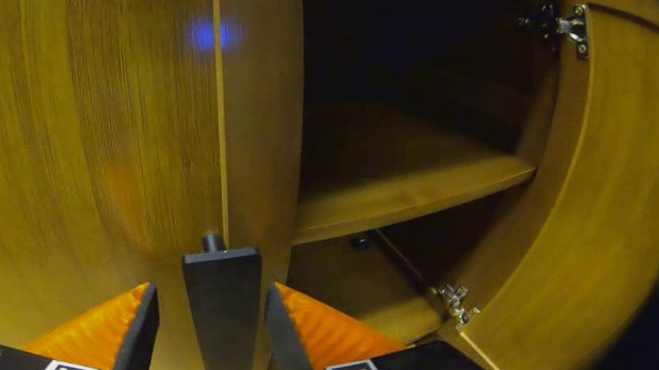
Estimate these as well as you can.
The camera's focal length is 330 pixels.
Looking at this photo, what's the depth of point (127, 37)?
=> 7.4 centimetres
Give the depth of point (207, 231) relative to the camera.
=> 13.0 centimetres
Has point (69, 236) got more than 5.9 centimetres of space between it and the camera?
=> Yes
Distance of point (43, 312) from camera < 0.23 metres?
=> Yes
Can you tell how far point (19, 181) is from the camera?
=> 8.1 centimetres
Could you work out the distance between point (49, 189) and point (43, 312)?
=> 10.8 centimetres
